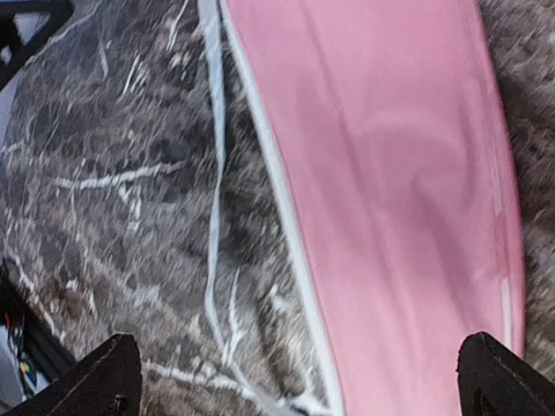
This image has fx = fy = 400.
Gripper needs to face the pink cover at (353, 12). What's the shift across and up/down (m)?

0.03 m to the right, 0.07 m up

